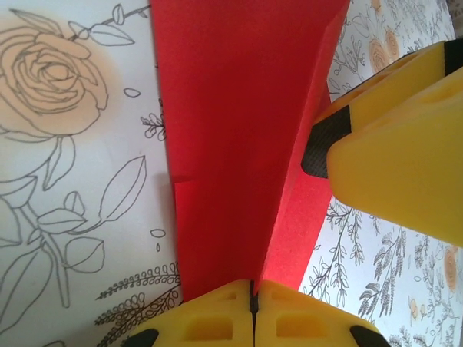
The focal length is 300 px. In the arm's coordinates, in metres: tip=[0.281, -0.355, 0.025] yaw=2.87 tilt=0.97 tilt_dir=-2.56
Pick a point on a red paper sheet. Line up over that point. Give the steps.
Red paper sheet: at (244, 63)
Spot straight below the gripper: (233, 291)
Gap right in the picture ≈ -0.005 m (as if seen from straight overhead; perspective puts the point's pixel right of the landing spot)
Gap up in the picture ≈ 0.080 m
Picture right, in the arm's axes = (cos(yaw), sin(yaw)) = (cos(2.87), sin(2.87)) = (-0.963, 0.268)
Picture up, in the arm's axes = (-sin(yaw), cos(yaw)) = (-0.268, -0.963)
Move = gap right * picture right + gap up * picture up = -0.005 * (-0.963, 0.268) + 0.080 * (-0.268, -0.963) = (-0.017, -0.078) m
Goal = tip + move = (0.281, -0.355) + (-0.017, -0.078) = (0.264, -0.433) m
Length of the move = sqrt((-0.017)^2 + (-0.078)^2) = 0.080 m
Lined up to begin with (within 0.02 m)? 0.080 >= 0.02, so no
